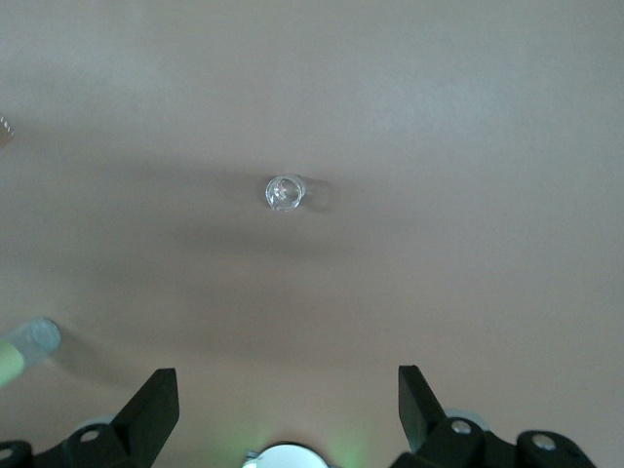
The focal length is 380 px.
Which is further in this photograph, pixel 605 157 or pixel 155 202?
pixel 155 202

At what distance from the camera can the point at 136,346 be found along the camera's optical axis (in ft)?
2.308

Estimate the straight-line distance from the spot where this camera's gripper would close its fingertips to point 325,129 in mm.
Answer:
454

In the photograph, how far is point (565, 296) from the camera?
578 millimetres

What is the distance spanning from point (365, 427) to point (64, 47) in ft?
2.653

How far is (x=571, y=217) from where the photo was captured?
0.548 meters

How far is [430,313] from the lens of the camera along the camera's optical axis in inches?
24.15

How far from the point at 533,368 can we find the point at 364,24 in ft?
1.952

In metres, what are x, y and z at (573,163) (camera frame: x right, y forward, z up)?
(0.367, 0.530, 0.102)

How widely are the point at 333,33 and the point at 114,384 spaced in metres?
0.742

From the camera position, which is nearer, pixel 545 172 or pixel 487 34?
pixel 487 34

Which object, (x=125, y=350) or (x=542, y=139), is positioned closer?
(x=542, y=139)

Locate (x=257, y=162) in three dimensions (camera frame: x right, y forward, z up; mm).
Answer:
(-88, 586, 113)

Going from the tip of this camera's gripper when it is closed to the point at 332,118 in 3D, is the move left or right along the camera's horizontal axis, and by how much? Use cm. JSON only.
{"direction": "right", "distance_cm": 3.8}

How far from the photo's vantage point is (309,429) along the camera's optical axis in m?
0.702

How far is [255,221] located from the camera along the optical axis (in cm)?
61.1

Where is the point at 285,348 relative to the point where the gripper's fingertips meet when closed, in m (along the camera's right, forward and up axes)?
(-0.041, 0.500, -0.139)

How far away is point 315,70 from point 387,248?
11.27 inches

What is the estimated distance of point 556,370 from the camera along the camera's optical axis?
61.0cm

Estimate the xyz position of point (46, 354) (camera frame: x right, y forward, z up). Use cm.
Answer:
(-49.6, 69.2, -22.0)

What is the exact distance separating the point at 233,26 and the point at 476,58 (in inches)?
13.56

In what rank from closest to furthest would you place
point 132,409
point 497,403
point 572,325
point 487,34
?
point 132,409
point 487,34
point 572,325
point 497,403

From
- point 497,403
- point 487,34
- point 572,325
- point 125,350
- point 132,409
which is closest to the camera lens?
point 132,409

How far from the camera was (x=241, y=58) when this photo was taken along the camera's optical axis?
550mm

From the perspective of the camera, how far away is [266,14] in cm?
53.1

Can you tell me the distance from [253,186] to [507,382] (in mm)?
530

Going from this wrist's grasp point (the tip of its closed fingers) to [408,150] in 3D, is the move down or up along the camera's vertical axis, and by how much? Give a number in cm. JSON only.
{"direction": "up", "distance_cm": 18.4}
